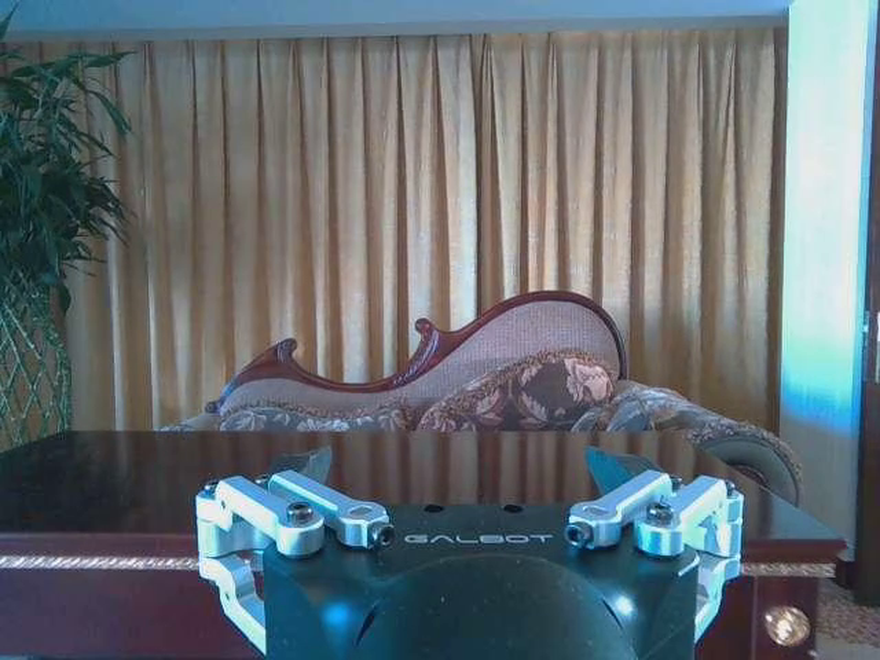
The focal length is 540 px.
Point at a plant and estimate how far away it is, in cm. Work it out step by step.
Pixel: (57, 206)
Edge pixels: (65, 57), (65, 310)
Size in pixels = 310 - 57 = 253 px
True size ≈ 101.1 cm
Depth = focal length × true size / size in pixels = 540 × 101.1 / 253 = 215.8 cm
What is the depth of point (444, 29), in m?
2.595
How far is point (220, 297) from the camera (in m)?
2.767
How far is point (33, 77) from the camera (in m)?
2.217
